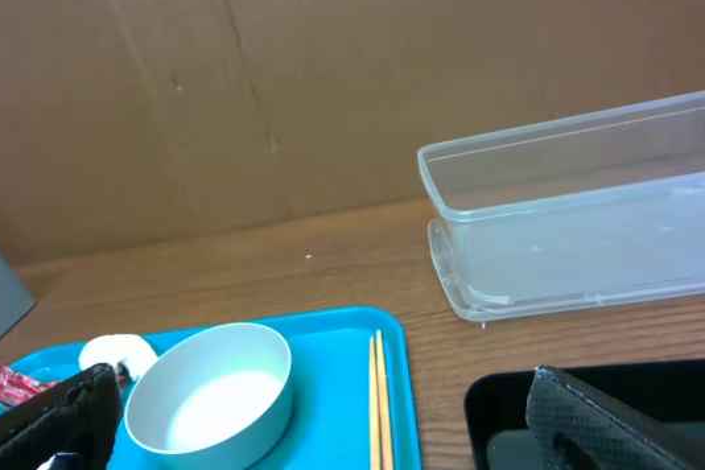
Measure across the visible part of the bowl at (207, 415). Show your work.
Actual span ~ 11.7 cm
Edges: (130, 396), (291, 396)
Span in pixels = 291 - 130 = 161 px
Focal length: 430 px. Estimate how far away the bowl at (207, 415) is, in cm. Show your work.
Distance = focal length * actual span / span in pixels = 430 * 11.7 / 161 = 31.2 cm
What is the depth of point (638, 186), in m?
0.297
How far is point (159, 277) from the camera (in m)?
0.591
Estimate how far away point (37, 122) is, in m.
0.625
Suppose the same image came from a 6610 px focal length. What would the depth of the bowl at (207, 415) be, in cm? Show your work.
Distance = focal length * actual span / span in pixels = 6610 * 11.7 / 161 = 480.4 cm
